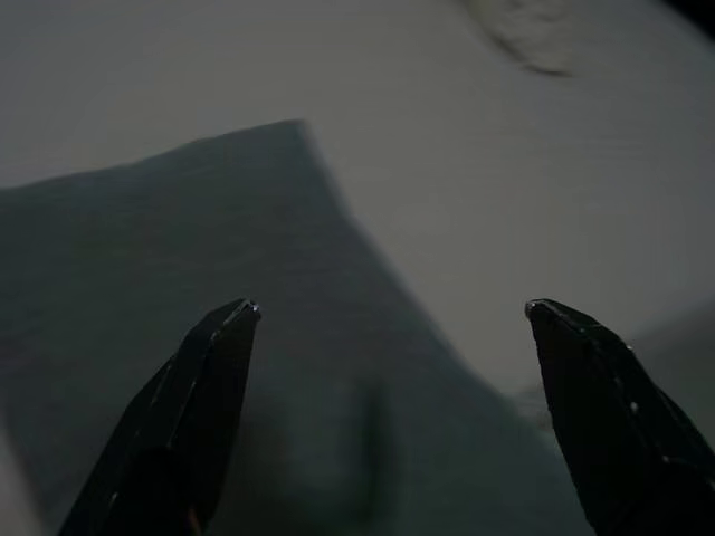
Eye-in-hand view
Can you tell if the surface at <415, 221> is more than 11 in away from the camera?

Yes

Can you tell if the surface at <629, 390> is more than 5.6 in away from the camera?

No

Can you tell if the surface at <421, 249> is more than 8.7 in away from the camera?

Yes

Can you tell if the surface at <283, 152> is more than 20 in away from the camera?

No

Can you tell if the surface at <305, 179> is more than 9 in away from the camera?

Yes

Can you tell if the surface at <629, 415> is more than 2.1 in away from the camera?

Yes

